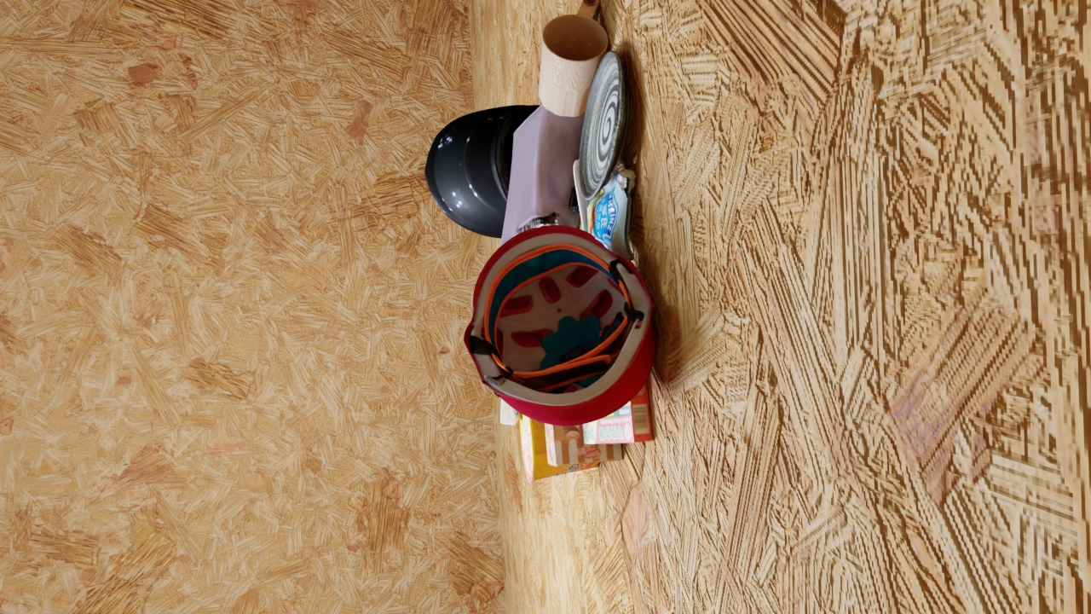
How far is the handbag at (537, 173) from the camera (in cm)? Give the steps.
Edges: (534, 111), (519, 232)
Actual size ≈ 17.7 cm
Size in the image = √((534 − 519)² + (232 − 111)²) = 122 px
Focal length ≈ 780 px
Depth = focal length × actual size / size in the image = 780 × 17.7 / 122 = 113.2 cm
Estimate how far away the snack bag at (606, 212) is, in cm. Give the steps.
Edges: (620, 164), (619, 254)
Actual size ≈ 11.3 cm
Size in the image = √((620 − 619)² + (254 − 164)²) = 90 px
Depth = focal length × actual size / size in the image = 780 × 11.3 / 90 = 97.9 cm
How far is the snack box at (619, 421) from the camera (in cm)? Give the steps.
Edges: (582, 425), (651, 425)
Actual size ≈ 8.8 cm
Size in the image = 651 − 582 = 69 px
Depth = focal length × actual size / size in the image = 780 × 8.8 / 69 = 99.5 cm
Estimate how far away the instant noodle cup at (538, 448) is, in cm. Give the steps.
Edges: (522, 458), (598, 458)
Actual size ≈ 12.0 cm
Size in the image = 598 − 522 = 76 px
Depth = focal length × actual size / size in the image = 780 × 12.0 / 76 = 123.2 cm
